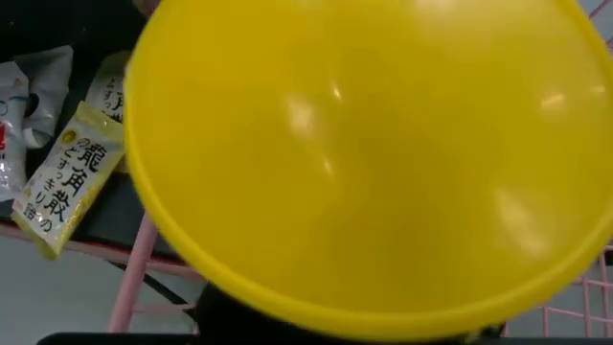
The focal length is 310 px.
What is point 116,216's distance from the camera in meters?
0.418

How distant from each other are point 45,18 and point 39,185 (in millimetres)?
255

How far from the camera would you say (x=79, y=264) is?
0.972m

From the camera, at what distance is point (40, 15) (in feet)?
1.556

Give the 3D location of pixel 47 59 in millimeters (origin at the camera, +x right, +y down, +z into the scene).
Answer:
(-413, -185, 509)

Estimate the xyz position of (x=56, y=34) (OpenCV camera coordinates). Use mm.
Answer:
(-390, -221, 499)

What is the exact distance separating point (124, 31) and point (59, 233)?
0.960 feet

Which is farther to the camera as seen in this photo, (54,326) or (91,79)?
(54,326)

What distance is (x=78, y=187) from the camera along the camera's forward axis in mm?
416

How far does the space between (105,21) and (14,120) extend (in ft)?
0.653

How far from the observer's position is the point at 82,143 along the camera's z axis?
1.456 ft

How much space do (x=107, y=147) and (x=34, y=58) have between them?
242mm

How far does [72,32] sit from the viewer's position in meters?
0.485

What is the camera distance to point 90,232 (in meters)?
0.420

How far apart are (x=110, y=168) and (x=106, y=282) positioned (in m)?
0.692

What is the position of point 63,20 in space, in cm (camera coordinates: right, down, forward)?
(-35.7, -23.0, 47.0)

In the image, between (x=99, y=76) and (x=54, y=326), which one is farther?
(x=54, y=326)

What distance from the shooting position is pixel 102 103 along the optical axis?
18.13 inches

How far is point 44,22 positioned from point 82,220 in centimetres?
31.6

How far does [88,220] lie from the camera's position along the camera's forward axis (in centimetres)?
42.6

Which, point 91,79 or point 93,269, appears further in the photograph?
point 93,269
